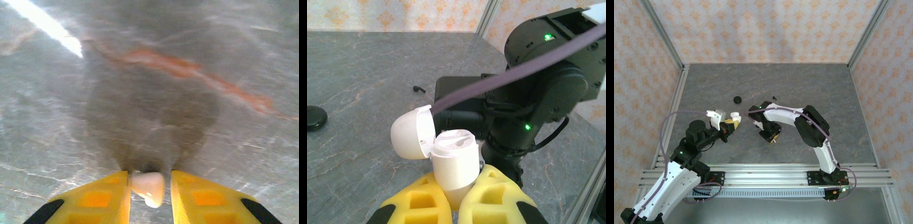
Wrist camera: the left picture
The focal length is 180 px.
### The gripper needs to line up with the white earbud near column 147, row 186; what side-to-side move does that take? (in centimetres)
Left by 0.2 cm.

### What's the range from the camera to the white earbud near column 147, row 186?
A: 4.4 cm B: 8.7 cm
B

